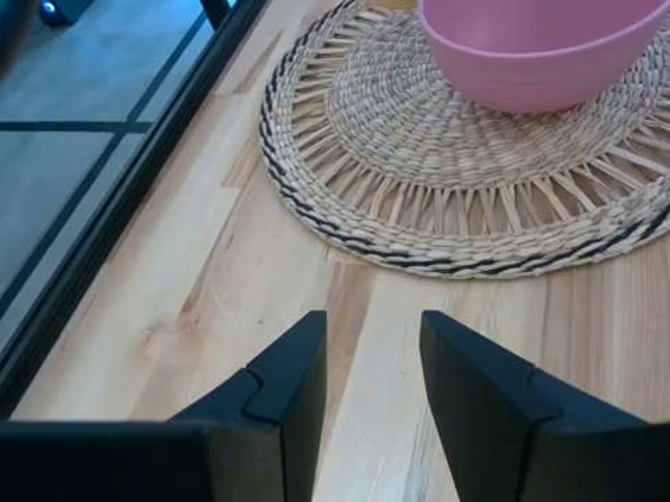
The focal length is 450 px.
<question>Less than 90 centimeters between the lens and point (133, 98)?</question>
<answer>no</answer>
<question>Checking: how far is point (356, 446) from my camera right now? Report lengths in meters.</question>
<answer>about 0.237 meters</answer>
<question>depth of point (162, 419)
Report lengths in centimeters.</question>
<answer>about 27.7 centimeters</answer>
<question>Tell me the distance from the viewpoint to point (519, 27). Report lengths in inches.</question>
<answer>about 13.7 inches</answer>
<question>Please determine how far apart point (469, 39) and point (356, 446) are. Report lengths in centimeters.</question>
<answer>about 30.5 centimeters</answer>
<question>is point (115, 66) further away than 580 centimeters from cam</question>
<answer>no</answer>
